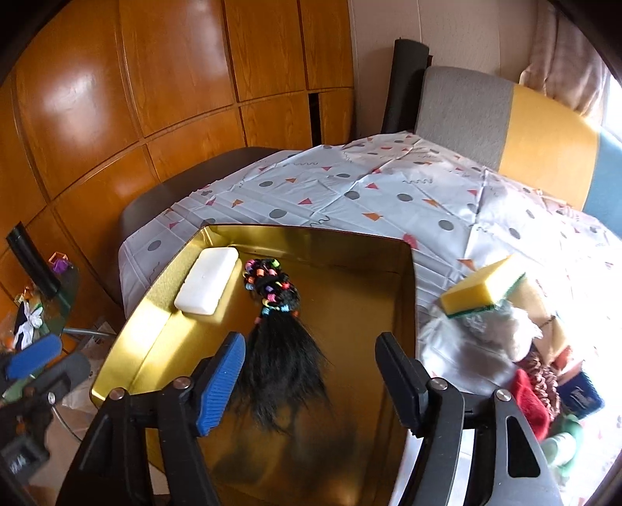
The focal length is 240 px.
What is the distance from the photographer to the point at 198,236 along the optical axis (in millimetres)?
302

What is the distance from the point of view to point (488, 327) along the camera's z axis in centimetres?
19.1

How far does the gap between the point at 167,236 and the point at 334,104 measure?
1089 mm

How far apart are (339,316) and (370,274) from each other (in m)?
0.068

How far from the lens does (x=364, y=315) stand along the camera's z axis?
245 mm

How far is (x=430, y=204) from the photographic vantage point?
1.263ft

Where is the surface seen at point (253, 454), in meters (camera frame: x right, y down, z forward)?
(-0.047, 0.154, 0.155)

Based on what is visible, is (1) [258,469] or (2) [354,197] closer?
(1) [258,469]

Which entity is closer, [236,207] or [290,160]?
[236,207]

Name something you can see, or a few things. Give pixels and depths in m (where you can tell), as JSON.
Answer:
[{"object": "red cloth", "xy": [531, 401]}, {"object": "gold metal tray", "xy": [406, 280]}, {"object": "yellow-green sponge", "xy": [482, 292], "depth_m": 0.174}, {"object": "white sponge block", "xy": [207, 285], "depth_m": 0.267}]

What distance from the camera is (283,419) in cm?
17.8

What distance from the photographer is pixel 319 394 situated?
192mm

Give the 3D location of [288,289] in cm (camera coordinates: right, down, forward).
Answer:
(-2.0, 1.7, 23.1)

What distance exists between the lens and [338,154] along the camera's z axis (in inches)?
23.59

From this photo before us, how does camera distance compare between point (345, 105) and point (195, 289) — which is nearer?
point (195, 289)

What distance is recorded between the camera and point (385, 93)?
987mm

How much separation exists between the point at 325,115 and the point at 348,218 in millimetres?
945

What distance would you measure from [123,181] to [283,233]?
68.6 cm
